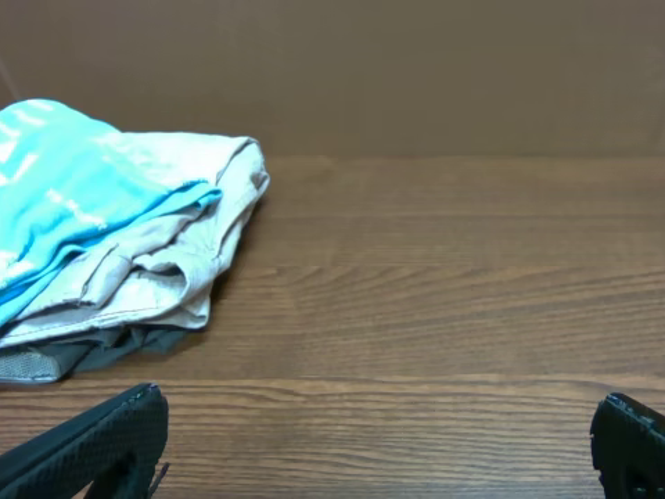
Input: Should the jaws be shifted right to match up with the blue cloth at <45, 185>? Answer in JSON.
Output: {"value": false}
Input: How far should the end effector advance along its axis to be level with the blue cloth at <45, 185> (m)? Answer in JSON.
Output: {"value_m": 0.243}
